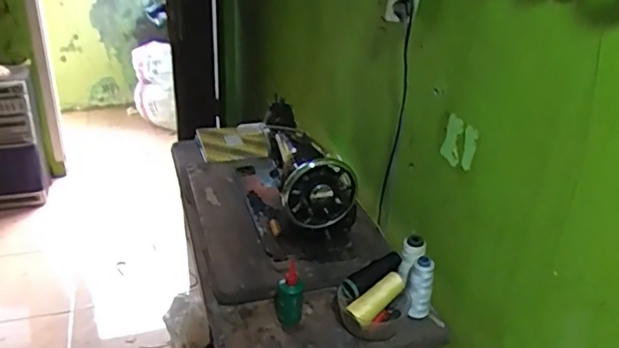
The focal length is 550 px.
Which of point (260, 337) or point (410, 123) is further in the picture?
point (410, 123)

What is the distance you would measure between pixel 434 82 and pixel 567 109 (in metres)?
0.292

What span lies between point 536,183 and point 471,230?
0.590 ft

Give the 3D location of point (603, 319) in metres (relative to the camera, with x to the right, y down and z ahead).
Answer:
(0.352, 0.174, 0.659)

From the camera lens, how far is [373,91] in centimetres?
129.5

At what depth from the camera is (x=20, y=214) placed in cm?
239.6

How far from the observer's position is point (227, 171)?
4.292 feet

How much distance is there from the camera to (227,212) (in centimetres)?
118.5

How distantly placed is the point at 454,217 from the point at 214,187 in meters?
0.569

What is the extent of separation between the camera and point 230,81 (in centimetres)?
237.3

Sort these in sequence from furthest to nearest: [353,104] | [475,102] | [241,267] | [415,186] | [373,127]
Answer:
[353,104]
[373,127]
[415,186]
[241,267]
[475,102]

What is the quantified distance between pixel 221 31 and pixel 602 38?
1619mm

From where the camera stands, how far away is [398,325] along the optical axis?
3.002ft

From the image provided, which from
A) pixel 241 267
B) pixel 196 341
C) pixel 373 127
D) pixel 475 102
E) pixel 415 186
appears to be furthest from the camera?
pixel 196 341

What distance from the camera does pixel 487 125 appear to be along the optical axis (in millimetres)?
861

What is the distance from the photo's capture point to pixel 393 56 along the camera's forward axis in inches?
45.72

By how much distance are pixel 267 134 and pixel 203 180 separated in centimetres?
20.5

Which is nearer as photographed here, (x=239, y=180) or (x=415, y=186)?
(x=415, y=186)

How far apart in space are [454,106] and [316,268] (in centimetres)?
39.1

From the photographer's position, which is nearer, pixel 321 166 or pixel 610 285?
pixel 610 285

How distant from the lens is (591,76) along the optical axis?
628 millimetres

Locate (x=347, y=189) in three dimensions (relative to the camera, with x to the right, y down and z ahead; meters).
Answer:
(0.068, 0.028, 0.984)

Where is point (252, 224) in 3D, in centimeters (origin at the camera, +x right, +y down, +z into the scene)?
(-11.9, 10.5, 113.8)
